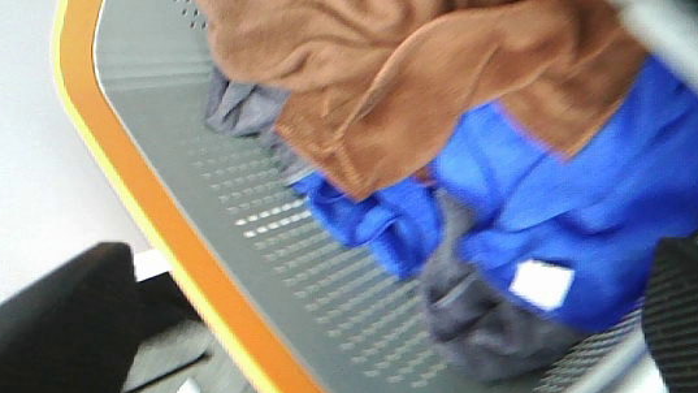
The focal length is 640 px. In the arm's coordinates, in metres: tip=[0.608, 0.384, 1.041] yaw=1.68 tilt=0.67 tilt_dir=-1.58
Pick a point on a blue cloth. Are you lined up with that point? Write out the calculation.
Blue cloth: at (590, 214)
Going straight down, the gripper lands at: (696, 80)
Error right in the picture ~ -0.035 m
Error up in the picture ~ -0.072 m
Picture right, in the arm's axes = (cos(yaw), sin(yaw)) = (cos(1.68), sin(1.68)) = (-0.109, 0.994)
Picture up, in the arm's axes = (-sin(yaw), cos(yaw)) = (-0.994, -0.109)
Move = error right * picture right + error up * picture up = -0.035 * (-0.109, 0.994) + (-0.072) * (-0.994, -0.109) = (0.075, -0.027) m
Target = tip + move = (0.608, 0.384) + (0.075, -0.027) = (0.683, 0.357) m
Distance to move = sqrt(0.075**2 + (-0.027)**2) = 0.080 m
Lined up (within 0.02 m)? 0.080 >= 0.02, so no
